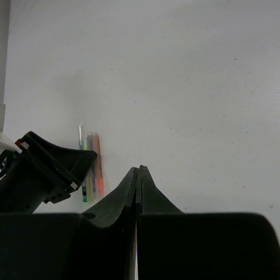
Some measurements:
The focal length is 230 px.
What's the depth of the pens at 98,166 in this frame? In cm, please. 40.2 cm.
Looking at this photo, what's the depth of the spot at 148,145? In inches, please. 13.6 in.
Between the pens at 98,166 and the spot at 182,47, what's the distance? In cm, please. 23.4 cm.
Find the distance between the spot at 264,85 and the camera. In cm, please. 25.7 cm.
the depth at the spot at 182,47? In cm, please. 32.1 cm.
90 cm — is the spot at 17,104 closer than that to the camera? Yes.
